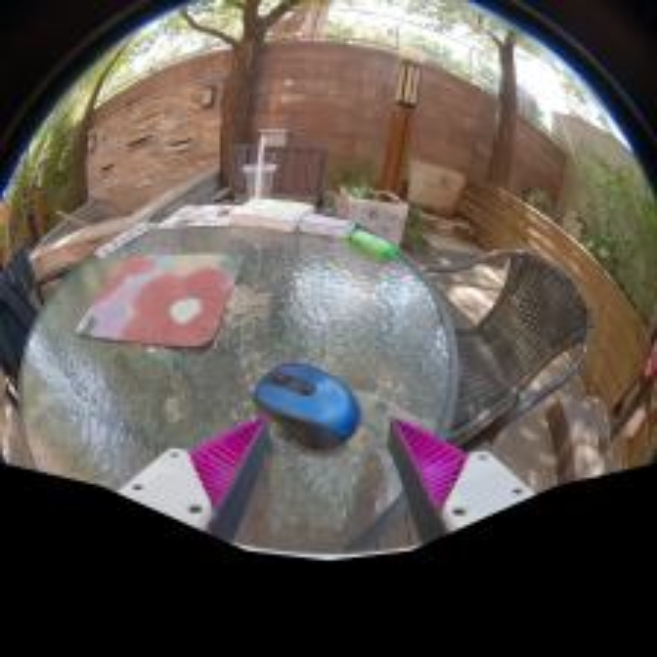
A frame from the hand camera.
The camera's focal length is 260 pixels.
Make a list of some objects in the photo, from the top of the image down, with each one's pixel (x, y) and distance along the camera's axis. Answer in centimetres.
clear plastic cup: [250, 171]; 52.2 cm
brown wooden bench: [300, 171]; 107.3 cm
white planter box: [382, 215]; 161.1 cm
white book: [283, 215]; 48.5 cm
white book: [192, 215]; 54.1 cm
white book: [315, 224]; 48.1 cm
green bottle: [362, 239]; 45.5 cm
floral mouse pad: [180, 300]; 30.5 cm
black wicker chair: [538, 312]; 63.7 cm
blue computer mouse: [312, 406]; 19.1 cm

